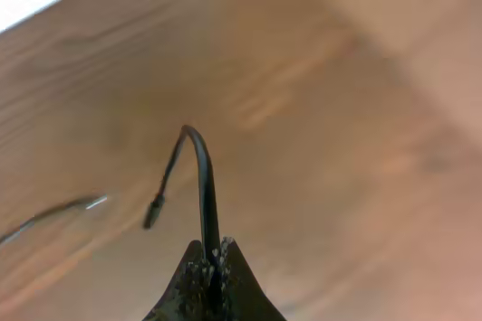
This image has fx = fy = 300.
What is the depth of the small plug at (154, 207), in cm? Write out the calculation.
Physical span ≈ 4.8 cm
Endpoints: (146, 229), (160, 194)
Apparent span = √((160 - 146)² + (229 - 194)²) = 38 px
Depth = focal length · physical span / apparent span = 300 · 4.8 / 38 = 37.9 cm
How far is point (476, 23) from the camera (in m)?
0.38
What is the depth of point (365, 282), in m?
0.38
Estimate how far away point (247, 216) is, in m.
0.39
